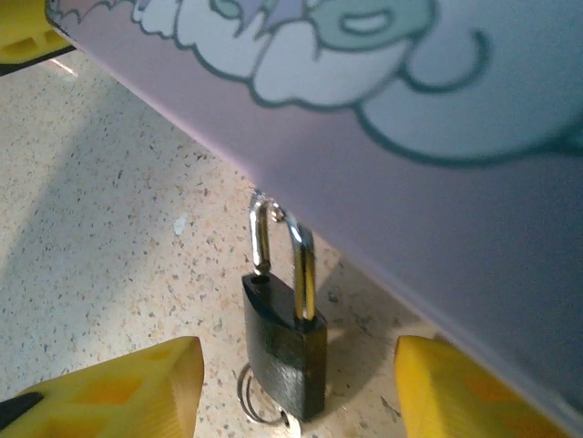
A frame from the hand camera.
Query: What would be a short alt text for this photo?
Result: An open black padlock sits between yellow gripper fingers, beneath a panel with cartoon artwork.
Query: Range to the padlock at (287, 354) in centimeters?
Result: About 8.5 cm.
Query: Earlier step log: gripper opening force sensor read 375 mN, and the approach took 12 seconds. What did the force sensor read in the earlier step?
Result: 375 mN
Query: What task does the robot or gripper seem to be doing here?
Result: Handling a padlock
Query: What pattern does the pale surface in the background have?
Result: Small scattered speckles
